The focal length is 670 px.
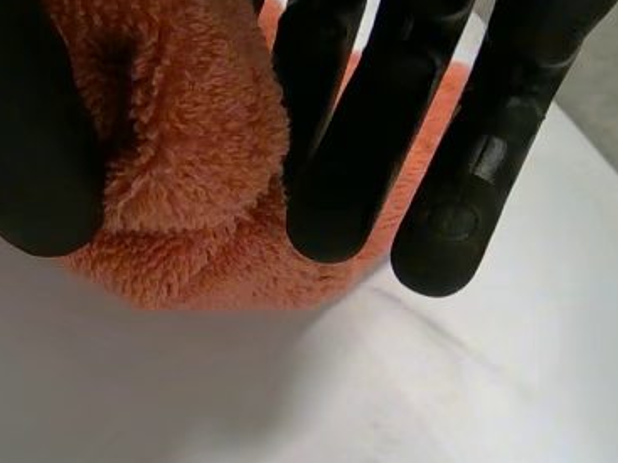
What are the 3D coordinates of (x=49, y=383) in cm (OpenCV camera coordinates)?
(-5.3, 3.1, 12.8)

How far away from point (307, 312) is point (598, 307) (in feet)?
0.75

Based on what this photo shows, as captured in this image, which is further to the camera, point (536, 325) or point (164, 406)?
point (536, 325)

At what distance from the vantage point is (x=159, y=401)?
143mm

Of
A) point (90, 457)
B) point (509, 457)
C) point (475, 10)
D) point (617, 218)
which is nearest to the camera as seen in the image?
point (90, 457)

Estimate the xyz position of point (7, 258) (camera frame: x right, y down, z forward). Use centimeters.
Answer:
(-6.7, 0.6, 14.0)

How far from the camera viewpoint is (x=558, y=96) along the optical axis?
0.69 m

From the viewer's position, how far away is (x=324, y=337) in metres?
0.20

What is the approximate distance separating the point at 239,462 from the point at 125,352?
0.04 meters

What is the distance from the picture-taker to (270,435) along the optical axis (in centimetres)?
15.8

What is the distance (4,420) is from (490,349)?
18.7 cm

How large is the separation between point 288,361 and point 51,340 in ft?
0.22

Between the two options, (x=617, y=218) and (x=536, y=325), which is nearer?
(x=536, y=325)

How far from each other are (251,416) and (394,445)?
4.9cm

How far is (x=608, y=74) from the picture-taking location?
2.195 feet

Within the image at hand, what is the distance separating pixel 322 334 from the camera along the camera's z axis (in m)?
0.20

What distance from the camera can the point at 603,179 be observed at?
601 millimetres

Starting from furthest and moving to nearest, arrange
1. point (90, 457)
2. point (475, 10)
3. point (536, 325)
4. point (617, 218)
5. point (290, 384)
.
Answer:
point (475, 10) > point (617, 218) > point (536, 325) > point (290, 384) > point (90, 457)

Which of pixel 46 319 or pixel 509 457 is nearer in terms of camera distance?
pixel 46 319

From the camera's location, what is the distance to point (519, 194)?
400mm

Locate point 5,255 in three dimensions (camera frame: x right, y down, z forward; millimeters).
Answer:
(-67, 5, 141)

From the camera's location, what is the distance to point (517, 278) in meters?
0.32

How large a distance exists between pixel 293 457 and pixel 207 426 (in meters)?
0.02
